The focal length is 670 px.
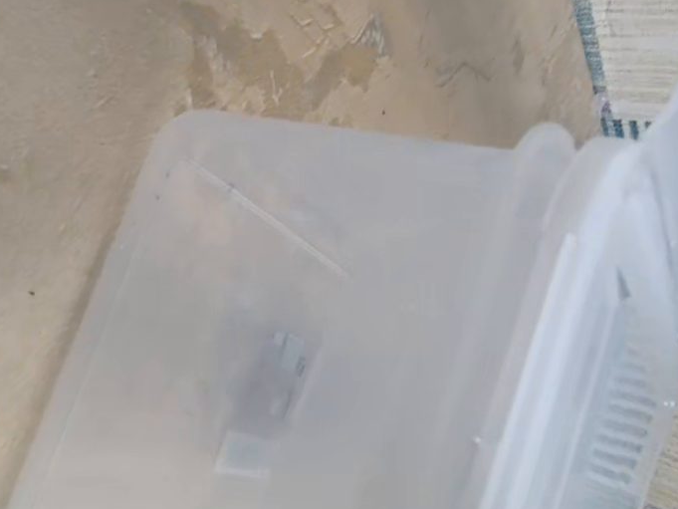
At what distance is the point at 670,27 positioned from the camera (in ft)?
1.659

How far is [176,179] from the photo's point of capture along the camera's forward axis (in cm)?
17.2

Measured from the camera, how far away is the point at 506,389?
0.107 m

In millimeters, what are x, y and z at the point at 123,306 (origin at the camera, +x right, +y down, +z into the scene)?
(-56, 12, 167)

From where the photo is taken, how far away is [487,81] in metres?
0.342

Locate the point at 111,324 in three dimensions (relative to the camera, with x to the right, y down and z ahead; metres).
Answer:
(-0.058, 0.016, 0.164)

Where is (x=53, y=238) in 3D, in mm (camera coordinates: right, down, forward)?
(-65, -3, 146)

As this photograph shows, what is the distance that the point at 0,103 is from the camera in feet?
0.424

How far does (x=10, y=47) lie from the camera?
129 mm

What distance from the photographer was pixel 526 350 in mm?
109

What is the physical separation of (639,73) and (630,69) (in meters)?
0.011

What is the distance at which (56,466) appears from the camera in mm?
158

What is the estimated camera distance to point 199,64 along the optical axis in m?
0.174
